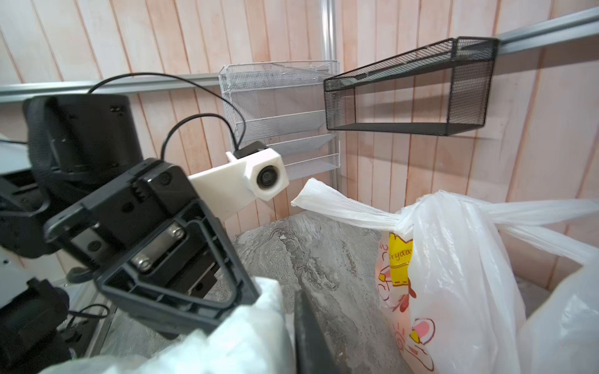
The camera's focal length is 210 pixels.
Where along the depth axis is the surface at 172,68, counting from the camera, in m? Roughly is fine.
The surface at 172,68 sits about 0.56 m away.
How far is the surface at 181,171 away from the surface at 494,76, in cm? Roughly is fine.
Best guess: 54 cm.
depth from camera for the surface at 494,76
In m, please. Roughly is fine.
Approximately 0.38 m.
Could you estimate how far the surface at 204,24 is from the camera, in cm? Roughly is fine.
I'd estimate 57 cm.
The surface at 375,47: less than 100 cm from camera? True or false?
true
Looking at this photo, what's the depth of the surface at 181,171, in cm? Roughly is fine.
About 13 cm from the camera.
